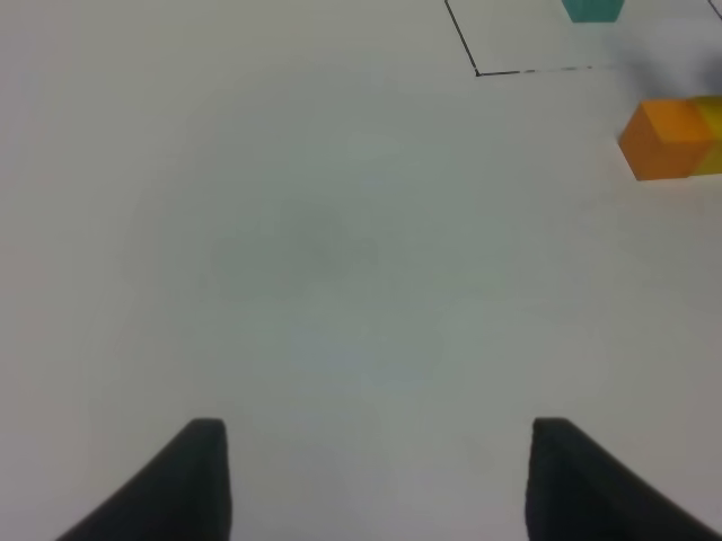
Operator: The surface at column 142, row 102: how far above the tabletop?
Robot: 0.000 m.
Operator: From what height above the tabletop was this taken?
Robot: 0.348 m.
